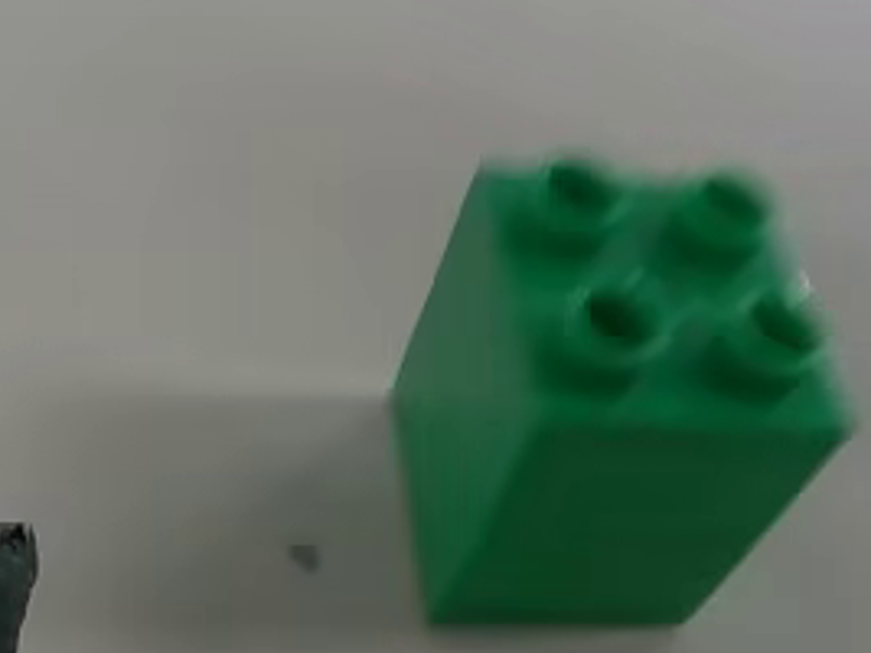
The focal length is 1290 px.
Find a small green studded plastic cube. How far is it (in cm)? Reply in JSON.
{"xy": [618, 393], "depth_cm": 11.9}
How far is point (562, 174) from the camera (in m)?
0.129
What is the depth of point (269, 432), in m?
0.154
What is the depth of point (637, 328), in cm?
12.2
